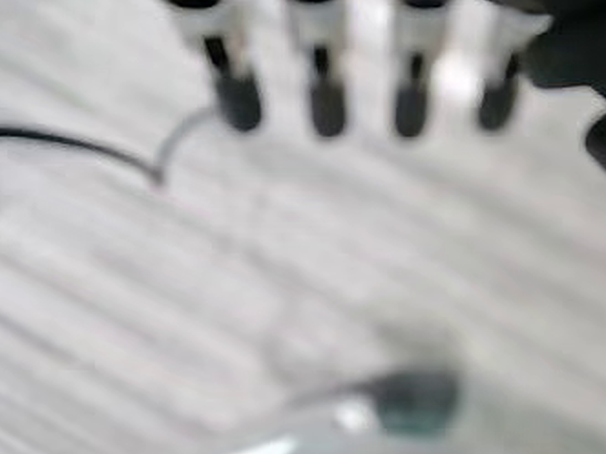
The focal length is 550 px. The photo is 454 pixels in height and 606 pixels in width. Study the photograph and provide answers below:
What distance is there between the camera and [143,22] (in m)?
0.63

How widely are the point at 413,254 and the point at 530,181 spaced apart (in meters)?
0.16

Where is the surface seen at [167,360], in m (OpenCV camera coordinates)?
(-0.126, 0.125, 0.519)

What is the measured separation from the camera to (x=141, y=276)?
543 mm

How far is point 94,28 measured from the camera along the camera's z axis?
2.044 ft

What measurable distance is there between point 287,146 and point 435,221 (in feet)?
0.59

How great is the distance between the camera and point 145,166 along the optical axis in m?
0.58

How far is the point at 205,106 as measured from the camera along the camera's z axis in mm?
606

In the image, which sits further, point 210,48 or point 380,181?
point 380,181

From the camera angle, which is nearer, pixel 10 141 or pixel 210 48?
pixel 210 48

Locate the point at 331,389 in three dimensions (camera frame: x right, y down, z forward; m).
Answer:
(0.027, 0.155, 0.516)

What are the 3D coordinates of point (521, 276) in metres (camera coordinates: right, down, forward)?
(0.227, 0.051, 0.552)

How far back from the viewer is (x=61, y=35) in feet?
2.03

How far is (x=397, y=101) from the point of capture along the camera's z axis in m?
0.16

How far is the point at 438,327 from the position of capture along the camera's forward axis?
1.762 feet

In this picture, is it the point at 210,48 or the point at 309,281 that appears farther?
the point at 309,281

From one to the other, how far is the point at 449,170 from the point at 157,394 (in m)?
0.37

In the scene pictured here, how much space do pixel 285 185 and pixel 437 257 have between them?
177mm

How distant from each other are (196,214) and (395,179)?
21.3cm

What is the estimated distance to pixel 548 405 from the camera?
51.3cm

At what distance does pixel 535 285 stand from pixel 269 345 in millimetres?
280
